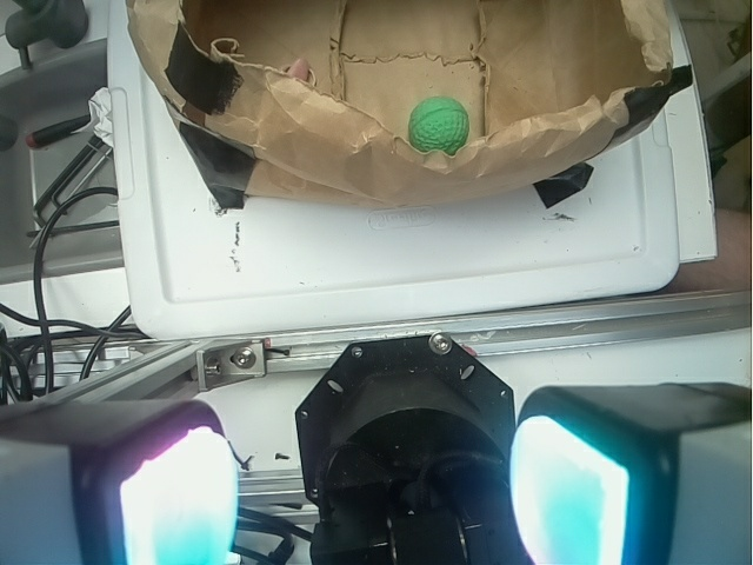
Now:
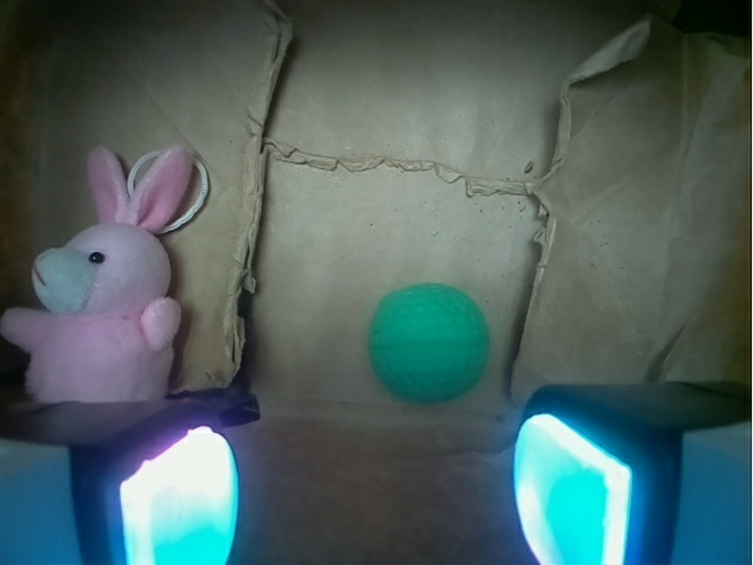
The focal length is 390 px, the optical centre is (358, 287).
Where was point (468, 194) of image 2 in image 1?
[444, 65]
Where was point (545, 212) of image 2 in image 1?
[483, 64]
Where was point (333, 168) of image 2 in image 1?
[374, 62]
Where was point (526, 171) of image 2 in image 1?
[470, 48]
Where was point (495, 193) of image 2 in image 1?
[457, 62]
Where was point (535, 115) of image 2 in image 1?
[469, 21]
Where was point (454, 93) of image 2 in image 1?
[428, 17]
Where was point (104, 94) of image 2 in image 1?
[251, 42]
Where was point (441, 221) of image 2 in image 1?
[433, 79]
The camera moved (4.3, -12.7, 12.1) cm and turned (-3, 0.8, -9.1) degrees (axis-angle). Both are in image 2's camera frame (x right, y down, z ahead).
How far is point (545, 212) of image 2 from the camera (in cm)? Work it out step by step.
In image 1: (483, 64)
Lens distortion: too large to triangulate
Depth ≈ 13.4 cm
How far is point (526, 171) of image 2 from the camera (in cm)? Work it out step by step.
In image 1: (470, 48)
Lens distortion: too large to triangulate
Depth ≈ 13.6 cm
